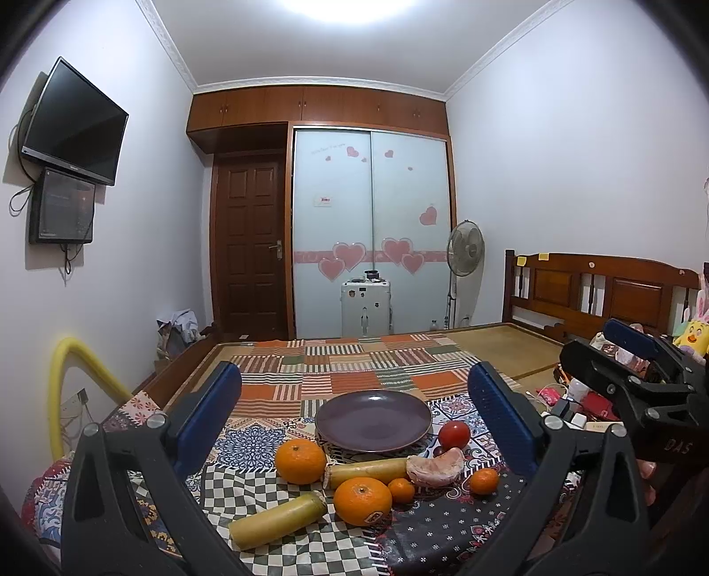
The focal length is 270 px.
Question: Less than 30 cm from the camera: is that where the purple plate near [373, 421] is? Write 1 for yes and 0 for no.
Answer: 0

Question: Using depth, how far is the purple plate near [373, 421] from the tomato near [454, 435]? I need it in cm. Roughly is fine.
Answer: about 15 cm

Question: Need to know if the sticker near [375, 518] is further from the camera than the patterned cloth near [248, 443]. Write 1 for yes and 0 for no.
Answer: 0

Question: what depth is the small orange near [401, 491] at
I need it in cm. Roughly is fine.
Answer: about 24 cm

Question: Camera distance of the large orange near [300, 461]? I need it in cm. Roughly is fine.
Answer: about 28 cm

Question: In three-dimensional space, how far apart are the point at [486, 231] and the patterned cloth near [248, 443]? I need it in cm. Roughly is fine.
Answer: about 216 cm

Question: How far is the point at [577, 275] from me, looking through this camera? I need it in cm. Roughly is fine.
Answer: about 111 cm

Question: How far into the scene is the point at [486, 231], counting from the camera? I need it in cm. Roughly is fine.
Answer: about 199 cm

